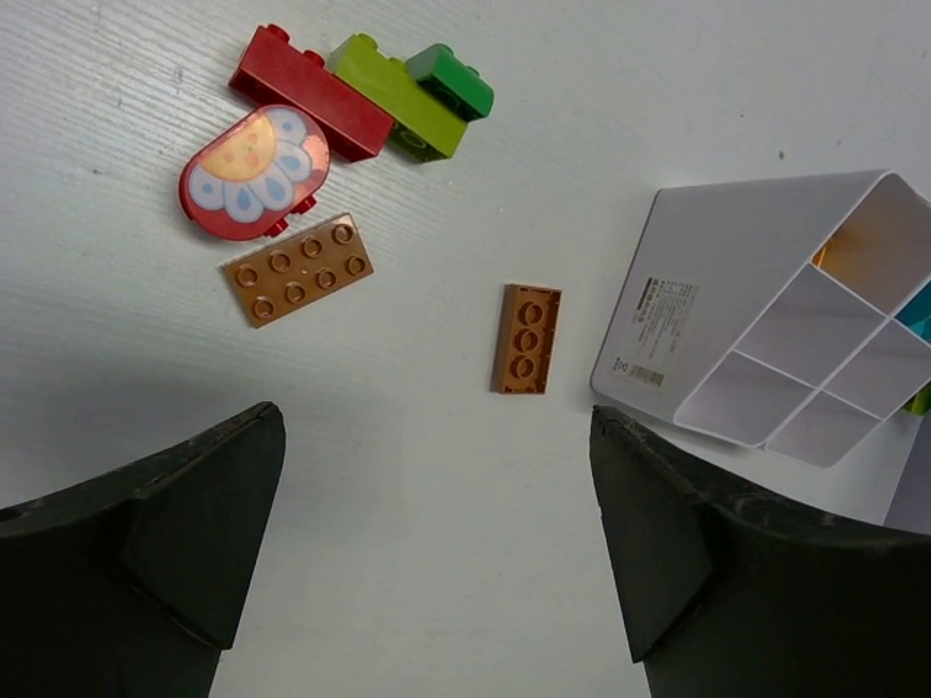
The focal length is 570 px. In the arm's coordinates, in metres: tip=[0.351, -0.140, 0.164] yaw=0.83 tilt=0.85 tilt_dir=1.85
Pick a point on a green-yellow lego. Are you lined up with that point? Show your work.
Green-yellow lego: pixel (428, 131)
Spot straight below the gripper: (286, 337)
Offset right in the image ~ 0.059 m
Offset up in the image ~ 0.095 m
Image right, in the arm's axes = (cos(yaw), sin(yaw)) = (cos(0.83), sin(0.83)) = (0.675, 0.738)
Image up, in the arm's axes = (-sin(yaw), cos(yaw)) = (-0.738, 0.675)
Move = offset right * image right + offset up * image up = 0.059 * (0.675, 0.738) + 0.095 * (-0.738, 0.675) = (-0.030, 0.108) m
Target = tip + move = (0.351, -0.140) + (-0.030, 0.108) = (0.321, -0.032) m
Distance to move = sqrt((-0.030)**2 + 0.108**2) = 0.112 m
Lined up (within 0.02 m)? 0.112 >= 0.02, so no
